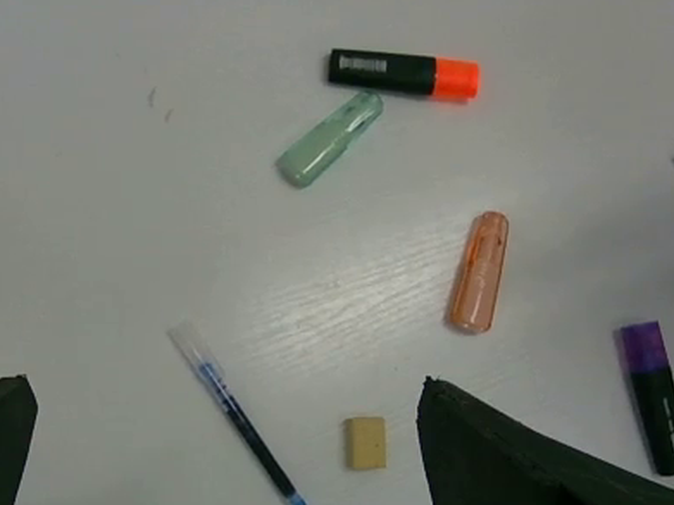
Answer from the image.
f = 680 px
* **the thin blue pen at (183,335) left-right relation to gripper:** Left
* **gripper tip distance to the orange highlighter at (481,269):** 35.1 cm
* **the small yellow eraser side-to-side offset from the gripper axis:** 8.4 cm right
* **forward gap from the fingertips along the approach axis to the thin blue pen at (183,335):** 18.8 cm
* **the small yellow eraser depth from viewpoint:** 43.3 cm
